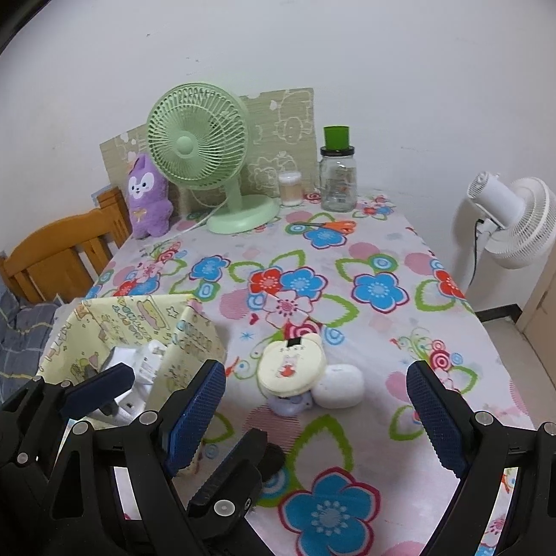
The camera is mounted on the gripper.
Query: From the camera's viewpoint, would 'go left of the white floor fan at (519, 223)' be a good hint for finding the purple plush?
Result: yes
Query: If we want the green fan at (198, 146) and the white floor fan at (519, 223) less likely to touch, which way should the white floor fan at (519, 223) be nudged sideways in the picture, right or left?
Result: right
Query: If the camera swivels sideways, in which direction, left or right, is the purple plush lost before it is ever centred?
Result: right
